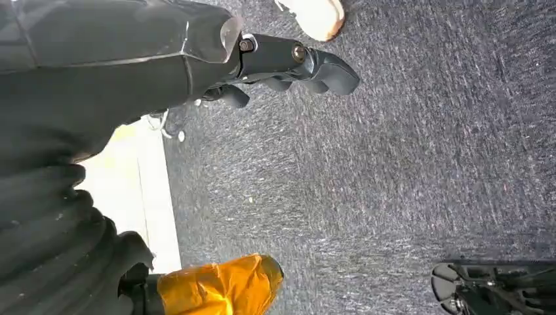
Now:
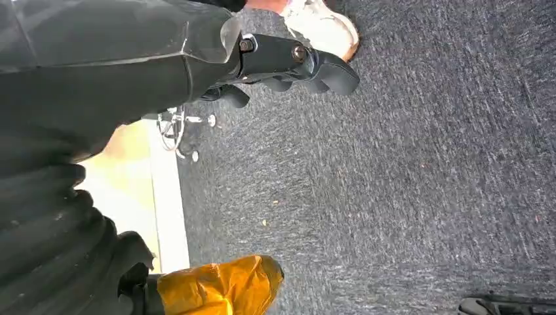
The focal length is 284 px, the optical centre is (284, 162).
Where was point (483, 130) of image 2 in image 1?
[460, 104]
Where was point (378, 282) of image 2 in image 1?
[359, 253]
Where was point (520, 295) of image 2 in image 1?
[488, 258]
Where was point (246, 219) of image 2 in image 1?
[232, 197]
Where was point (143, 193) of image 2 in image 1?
[129, 173]
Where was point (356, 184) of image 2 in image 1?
[339, 160]
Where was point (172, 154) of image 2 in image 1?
[158, 134]
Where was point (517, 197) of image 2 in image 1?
[489, 167]
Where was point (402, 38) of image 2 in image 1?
[386, 13]
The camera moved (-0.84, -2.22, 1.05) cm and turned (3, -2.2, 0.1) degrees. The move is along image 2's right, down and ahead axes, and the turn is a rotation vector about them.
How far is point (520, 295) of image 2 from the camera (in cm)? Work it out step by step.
Same point in image 1: (488, 258)
Lens distortion: small
With the camera's turn undone = (488, 258) rotated by (-3, 2.2, -0.1) degrees = (510, 278)
Shift in y = 278 - 295 = -17 px
Pixels from centre = 278 - 162 = 116 px
Depth = (focal length * move down - pixels from centre * move ahead) / shift = (284 * (-2.22) - 116 * 1.05) / (-17) = (-630.48 - 121.8) / (-17) = -752.28 / (-17) = 44.3 cm
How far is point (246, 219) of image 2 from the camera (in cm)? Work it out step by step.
Same point in image 1: (232, 197)
Lens distortion: small
With the camera's turn undone = (232, 197) rotated by (-3, 2.2, -0.1) degrees = (243, 212)
Shift in y = 212 - 219 = -7 px, too small to triangulate
Estimated depth: about 93.0 cm
